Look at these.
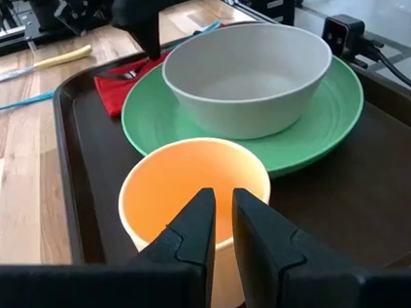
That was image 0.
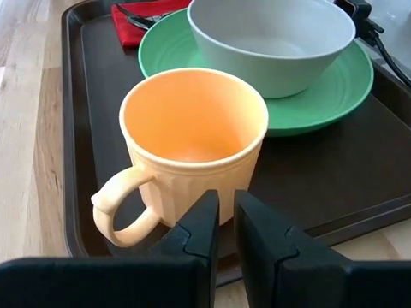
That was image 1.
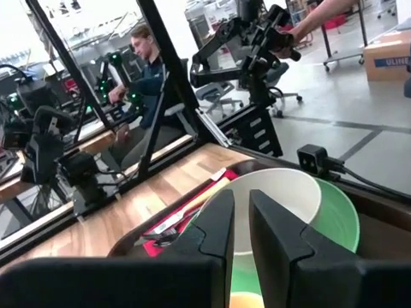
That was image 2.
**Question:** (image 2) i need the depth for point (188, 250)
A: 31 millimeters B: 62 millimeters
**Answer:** B

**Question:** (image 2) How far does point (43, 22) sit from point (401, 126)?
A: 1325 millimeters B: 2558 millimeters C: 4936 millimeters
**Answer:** B

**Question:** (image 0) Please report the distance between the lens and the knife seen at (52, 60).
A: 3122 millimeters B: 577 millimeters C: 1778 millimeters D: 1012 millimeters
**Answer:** B

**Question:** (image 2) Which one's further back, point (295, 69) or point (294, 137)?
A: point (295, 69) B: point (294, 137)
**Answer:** A

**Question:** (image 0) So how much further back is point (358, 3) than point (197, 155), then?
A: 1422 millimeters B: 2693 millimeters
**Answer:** B

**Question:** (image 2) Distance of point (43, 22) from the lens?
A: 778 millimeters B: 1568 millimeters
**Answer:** B

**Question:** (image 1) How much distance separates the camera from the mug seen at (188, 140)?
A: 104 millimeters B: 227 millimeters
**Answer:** B

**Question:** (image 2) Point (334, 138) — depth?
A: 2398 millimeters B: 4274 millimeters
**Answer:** A

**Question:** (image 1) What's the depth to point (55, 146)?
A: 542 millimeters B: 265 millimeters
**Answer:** B

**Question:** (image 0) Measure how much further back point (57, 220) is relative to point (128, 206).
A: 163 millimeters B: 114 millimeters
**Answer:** B

